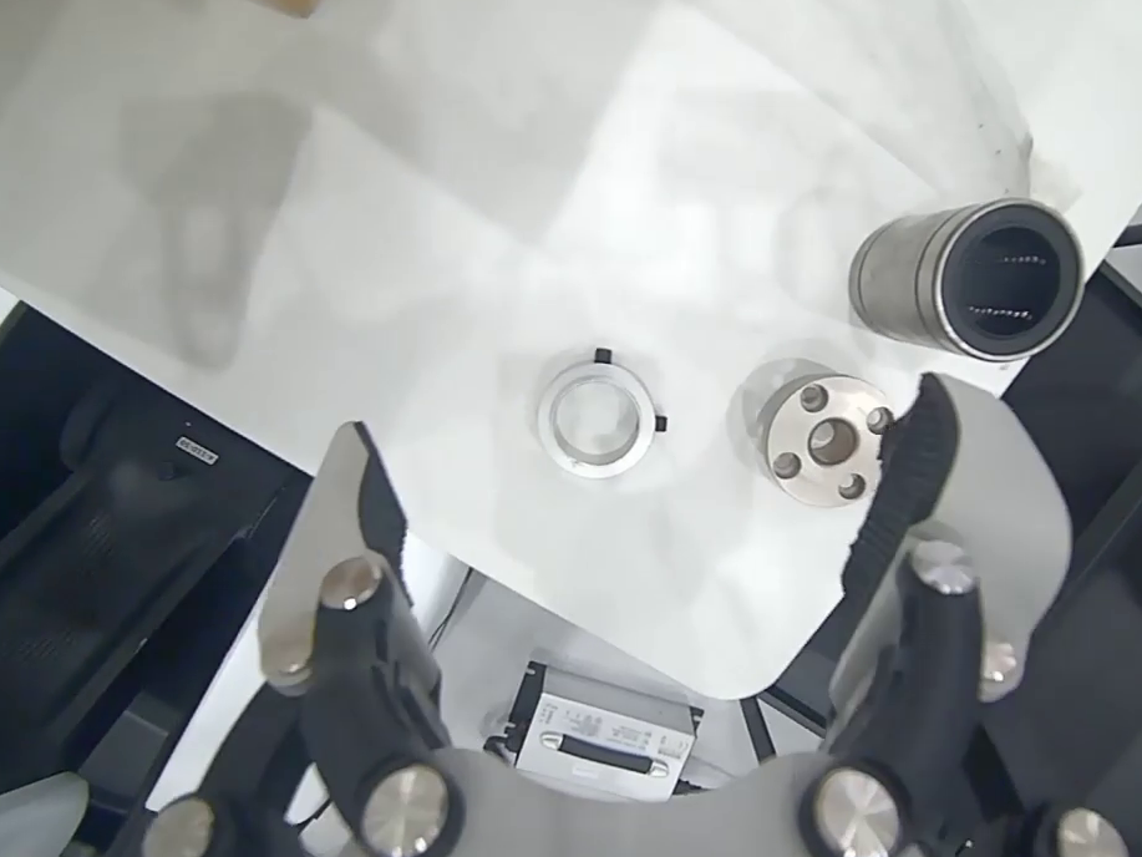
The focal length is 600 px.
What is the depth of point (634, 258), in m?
0.25
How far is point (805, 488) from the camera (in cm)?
24.7
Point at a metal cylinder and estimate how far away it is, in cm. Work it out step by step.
Position in the image: (989, 280)
Endpoints: (855, 307), (1082, 266)
Apparent size = √((1082 − 855)² + (307 − 266)²) = 231 px
Real size ≈ 8.0 cm
Distance = focal length × real size ÷ apparent size = 600 × 8.0 ÷ 231 = 20.8 cm
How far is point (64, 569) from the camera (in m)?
0.51
